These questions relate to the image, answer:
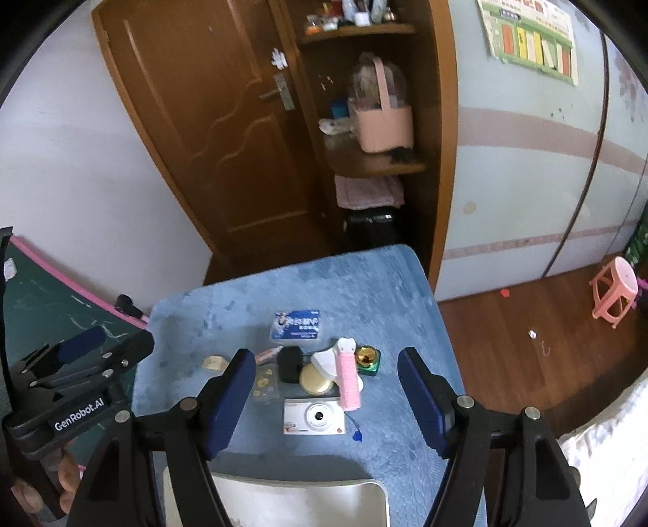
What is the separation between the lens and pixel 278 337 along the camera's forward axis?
39.2cm

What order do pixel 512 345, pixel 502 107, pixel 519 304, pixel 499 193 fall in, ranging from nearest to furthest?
pixel 502 107 < pixel 499 193 < pixel 512 345 < pixel 519 304

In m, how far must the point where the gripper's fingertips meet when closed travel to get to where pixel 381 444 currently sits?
0.253

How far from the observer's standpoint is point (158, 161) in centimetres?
99.2

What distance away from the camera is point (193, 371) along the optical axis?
41.7 centimetres

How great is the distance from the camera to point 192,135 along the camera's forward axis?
942 millimetres

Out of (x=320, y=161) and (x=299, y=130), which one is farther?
(x=320, y=161)

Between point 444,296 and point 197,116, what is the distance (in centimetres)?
146.2

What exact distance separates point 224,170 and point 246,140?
21.2 cm

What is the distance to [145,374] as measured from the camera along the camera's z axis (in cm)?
43.2

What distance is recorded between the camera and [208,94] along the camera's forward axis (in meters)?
0.791

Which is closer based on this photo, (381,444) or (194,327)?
(381,444)

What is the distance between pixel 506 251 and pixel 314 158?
99.4 centimetres

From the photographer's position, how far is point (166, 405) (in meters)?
0.381

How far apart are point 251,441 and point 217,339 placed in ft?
0.694

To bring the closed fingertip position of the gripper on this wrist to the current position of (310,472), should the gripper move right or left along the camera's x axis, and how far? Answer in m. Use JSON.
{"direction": "left", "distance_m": 0.026}

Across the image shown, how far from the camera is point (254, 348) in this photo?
425 millimetres

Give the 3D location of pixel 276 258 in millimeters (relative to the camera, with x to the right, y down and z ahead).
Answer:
(-310, -172, 1498)

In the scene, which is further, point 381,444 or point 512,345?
point 512,345

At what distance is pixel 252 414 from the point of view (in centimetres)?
35.1

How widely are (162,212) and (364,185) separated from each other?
1.037 meters

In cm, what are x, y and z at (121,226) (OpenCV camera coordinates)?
(-89.8, -26.4, 79.1)

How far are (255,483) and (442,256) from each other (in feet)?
2.782

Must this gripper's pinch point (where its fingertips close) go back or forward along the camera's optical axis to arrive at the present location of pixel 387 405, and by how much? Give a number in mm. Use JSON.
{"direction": "forward", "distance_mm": 194}

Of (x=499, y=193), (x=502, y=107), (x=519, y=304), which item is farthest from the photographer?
(x=519, y=304)

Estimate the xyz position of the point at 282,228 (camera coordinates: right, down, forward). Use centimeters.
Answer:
(-27.4, -35.3, 148.5)

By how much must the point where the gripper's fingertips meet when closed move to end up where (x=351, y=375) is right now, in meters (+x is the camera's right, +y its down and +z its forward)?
(0.030, 0.081, 0.189)
